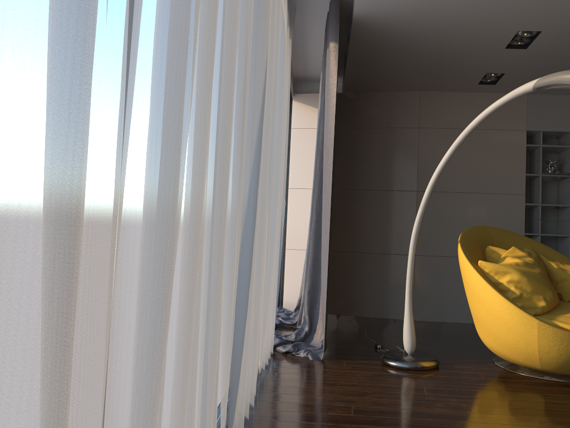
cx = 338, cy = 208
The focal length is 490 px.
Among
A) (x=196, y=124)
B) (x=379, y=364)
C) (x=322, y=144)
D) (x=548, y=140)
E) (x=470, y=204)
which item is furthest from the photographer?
(x=548, y=140)

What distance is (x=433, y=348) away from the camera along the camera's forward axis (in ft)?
13.0

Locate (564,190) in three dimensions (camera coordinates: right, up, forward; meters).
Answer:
(2.49, 0.20, 5.40)

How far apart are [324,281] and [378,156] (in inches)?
90.6

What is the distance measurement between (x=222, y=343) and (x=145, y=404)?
0.78 metres

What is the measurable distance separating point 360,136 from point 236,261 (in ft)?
13.3

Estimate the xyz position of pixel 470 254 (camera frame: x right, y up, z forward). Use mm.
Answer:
(915, -319, 3416)

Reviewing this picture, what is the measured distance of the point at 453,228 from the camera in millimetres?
5286

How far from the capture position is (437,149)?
5.34 meters

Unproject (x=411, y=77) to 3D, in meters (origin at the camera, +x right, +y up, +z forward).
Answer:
(0.73, 1.33, 4.94)

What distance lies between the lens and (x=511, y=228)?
17.2 feet

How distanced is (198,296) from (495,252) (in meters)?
2.90

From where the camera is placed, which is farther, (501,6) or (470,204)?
(470,204)

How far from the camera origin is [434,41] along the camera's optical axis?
4034 millimetres

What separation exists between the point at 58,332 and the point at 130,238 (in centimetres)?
32

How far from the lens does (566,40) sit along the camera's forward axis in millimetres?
3916

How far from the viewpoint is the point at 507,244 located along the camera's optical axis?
13.2 feet

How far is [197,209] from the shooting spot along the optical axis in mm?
1071

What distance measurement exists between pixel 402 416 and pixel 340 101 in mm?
3891

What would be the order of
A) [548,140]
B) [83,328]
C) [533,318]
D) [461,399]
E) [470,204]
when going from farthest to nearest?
[548,140] → [470,204] → [533,318] → [461,399] → [83,328]

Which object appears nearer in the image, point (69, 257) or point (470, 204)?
point (69, 257)

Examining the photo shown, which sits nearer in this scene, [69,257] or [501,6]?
[69,257]

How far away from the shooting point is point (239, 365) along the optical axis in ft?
6.12
